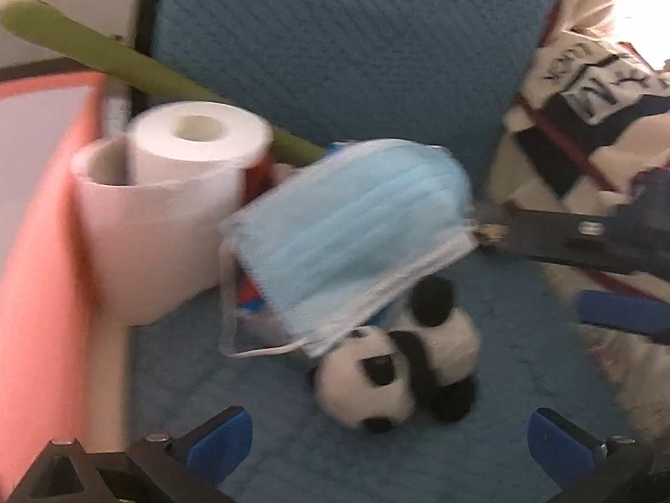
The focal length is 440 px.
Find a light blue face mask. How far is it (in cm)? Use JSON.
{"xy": [336, 243], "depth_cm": 24.3}
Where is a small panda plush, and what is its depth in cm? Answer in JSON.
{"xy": [358, 382], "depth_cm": 22.6}
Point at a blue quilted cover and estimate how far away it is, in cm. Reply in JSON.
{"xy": [333, 42], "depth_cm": 31.2}
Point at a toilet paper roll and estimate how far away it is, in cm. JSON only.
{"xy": [178, 141], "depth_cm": 22.4}
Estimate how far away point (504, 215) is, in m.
0.442
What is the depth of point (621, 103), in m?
0.331
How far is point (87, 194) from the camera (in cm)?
18.2
